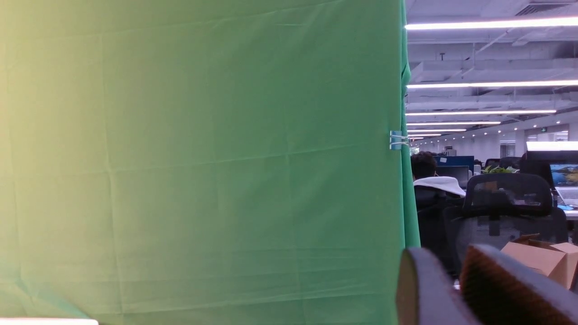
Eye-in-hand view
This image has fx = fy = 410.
(1) Is the separation between the point at <288, 120> and the camera under 40cm?
Solution: No.
(2) What depth would a depth sensor at the camera report for the green backdrop @ <198, 158>?
Solution: 70.2cm.
(3) Checking: how far is the point at <494, 91> from my camera right now?
Solution: 636.2cm.
(4) In this photo, does the point at <156, 222> lie less than 130cm from the point the shot was taken from?
Solution: Yes.
(5) Looking at this photo, what's the depth of the point at <515, 84>?
Solution: 614.0cm.
(6) What's the z-distance of the point at <342, 153> from the camera?
Solution: 68.7cm.
(7) Depth of the point at <540, 264> minus depth of the point at <145, 46>?
Solution: 48.4cm.
